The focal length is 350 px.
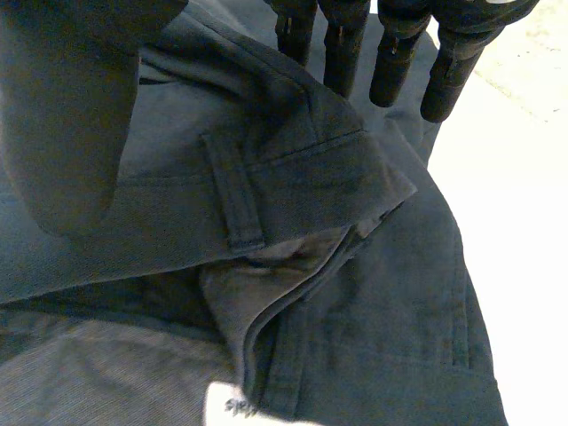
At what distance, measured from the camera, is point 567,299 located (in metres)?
0.352

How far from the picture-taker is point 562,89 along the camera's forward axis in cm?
53.9

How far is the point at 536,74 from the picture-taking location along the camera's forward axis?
1.809ft

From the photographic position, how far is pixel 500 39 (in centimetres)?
56.2

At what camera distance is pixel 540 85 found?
1.817 feet

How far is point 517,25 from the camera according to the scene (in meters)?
0.540

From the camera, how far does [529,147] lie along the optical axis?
46.9 centimetres

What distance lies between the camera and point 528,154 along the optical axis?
0.459 meters
